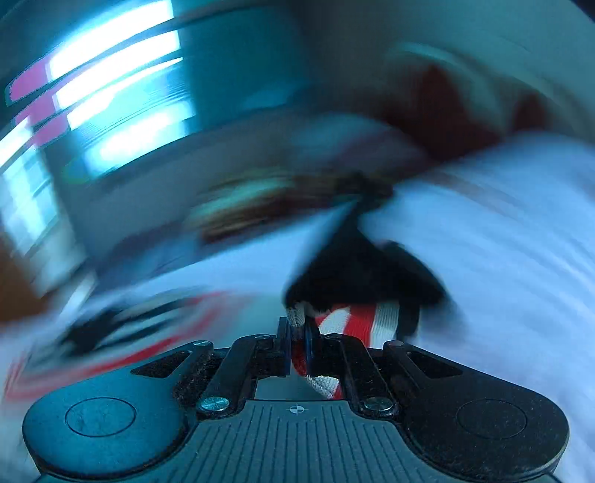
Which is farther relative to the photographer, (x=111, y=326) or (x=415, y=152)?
(x=415, y=152)

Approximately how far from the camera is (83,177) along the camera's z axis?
142.9 cm

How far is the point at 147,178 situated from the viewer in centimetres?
155.9

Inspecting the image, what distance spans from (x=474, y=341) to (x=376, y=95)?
177.5 cm

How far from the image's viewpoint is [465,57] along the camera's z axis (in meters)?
0.74

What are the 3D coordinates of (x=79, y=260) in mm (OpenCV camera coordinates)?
(-1484, 25, 1444)

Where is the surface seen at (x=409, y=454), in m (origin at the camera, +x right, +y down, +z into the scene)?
(0.022, 0.039, 0.041)

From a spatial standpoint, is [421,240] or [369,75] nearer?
[421,240]

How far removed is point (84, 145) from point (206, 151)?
3.024 ft

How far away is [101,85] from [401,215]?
2.06m

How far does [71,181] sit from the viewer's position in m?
1.37

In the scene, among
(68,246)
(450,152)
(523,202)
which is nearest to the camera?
(523,202)

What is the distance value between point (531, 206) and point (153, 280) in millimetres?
597

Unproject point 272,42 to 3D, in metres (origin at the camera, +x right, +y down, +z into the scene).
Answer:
(-0.171, -1.410, 1.415)

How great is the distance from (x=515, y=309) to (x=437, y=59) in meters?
1.19

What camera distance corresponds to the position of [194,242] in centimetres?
120.6

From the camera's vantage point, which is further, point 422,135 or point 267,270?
point 422,135

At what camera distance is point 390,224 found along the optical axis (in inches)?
14.45

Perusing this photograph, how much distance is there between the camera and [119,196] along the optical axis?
155.1cm

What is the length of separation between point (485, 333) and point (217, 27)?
2.02 metres

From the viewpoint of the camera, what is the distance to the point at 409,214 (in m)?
0.37

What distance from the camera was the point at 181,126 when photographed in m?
1.54

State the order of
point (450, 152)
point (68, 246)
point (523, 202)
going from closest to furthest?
1. point (523, 202)
2. point (450, 152)
3. point (68, 246)
